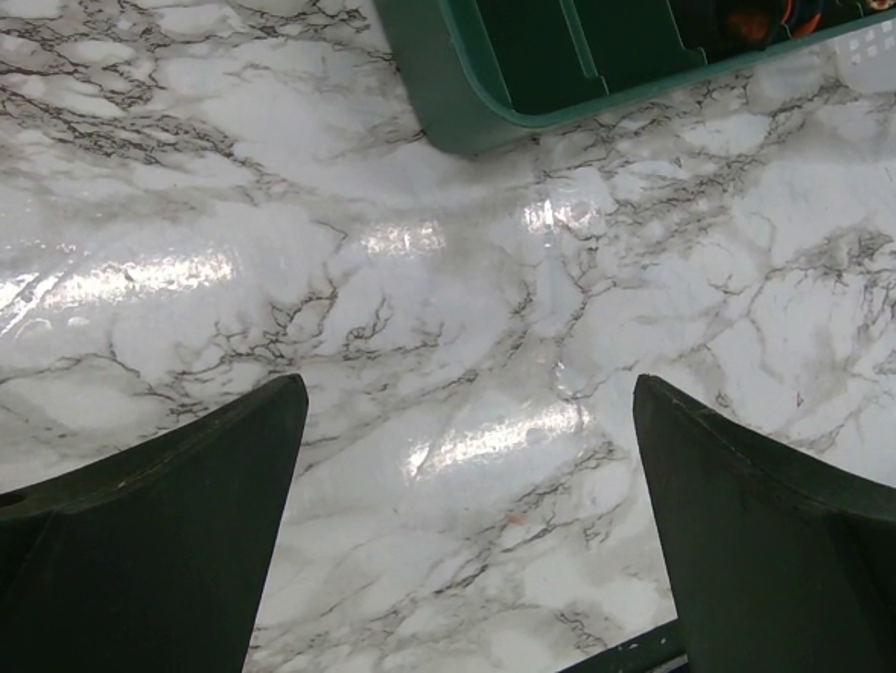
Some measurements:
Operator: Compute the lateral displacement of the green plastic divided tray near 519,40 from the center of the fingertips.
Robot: Right by 2.0 centimeters.
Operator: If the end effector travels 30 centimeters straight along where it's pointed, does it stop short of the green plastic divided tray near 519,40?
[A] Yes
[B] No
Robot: [B]
